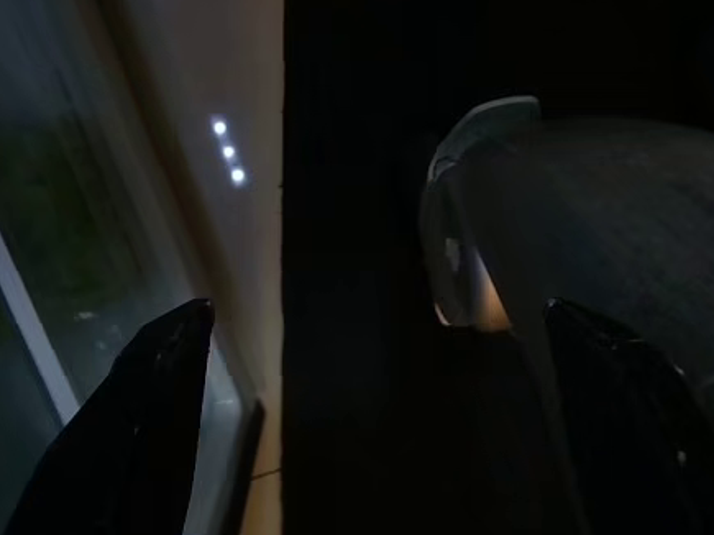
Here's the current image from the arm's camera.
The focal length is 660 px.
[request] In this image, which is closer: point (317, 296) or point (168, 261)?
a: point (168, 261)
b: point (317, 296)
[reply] a: point (168, 261)
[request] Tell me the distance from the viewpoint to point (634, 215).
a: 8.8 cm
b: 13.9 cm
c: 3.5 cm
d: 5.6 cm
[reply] b: 13.9 cm
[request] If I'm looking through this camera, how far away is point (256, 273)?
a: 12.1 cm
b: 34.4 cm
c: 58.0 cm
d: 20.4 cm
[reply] c: 58.0 cm
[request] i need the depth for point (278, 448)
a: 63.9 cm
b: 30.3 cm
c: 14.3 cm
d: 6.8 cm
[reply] a: 63.9 cm
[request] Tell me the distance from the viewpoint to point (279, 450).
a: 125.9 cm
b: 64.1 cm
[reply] b: 64.1 cm
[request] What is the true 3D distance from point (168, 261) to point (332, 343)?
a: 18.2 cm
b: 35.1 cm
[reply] a: 18.2 cm
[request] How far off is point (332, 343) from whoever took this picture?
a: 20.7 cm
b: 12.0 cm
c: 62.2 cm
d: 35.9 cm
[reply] c: 62.2 cm
